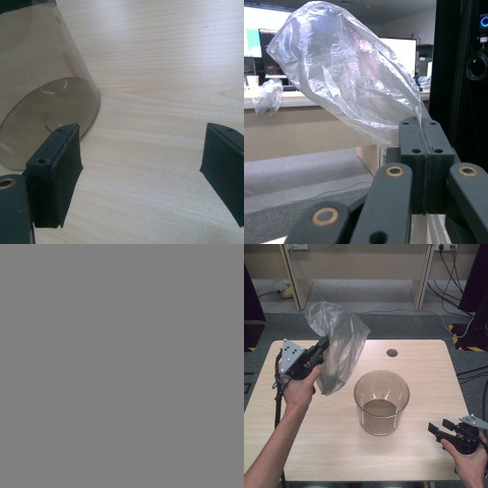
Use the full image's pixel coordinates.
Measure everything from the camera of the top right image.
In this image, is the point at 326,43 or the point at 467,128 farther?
the point at 467,128

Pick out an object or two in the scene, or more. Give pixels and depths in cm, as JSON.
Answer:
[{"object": "bag", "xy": [346, 76], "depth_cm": 13.4}]

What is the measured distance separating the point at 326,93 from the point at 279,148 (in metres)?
1.586

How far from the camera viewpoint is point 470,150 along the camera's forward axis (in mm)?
1488

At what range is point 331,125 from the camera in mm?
1684

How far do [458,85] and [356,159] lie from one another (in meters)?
1.331

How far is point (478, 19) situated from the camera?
1.296 metres

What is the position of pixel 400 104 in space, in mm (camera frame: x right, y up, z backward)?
(19, 10, -119)

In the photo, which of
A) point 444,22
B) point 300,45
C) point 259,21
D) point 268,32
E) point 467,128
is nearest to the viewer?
point 300,45

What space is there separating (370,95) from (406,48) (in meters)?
2.103

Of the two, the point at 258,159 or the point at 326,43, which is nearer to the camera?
the point at 326,43

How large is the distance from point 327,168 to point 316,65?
2.113 m

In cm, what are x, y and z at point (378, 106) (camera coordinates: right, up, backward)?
(0.8, 0.9, -12.4)

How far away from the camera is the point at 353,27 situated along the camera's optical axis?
14.8 cm

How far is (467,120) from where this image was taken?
4.877 feet

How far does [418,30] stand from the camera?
15.843 ft

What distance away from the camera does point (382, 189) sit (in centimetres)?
6.3

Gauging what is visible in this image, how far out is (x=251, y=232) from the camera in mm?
1405
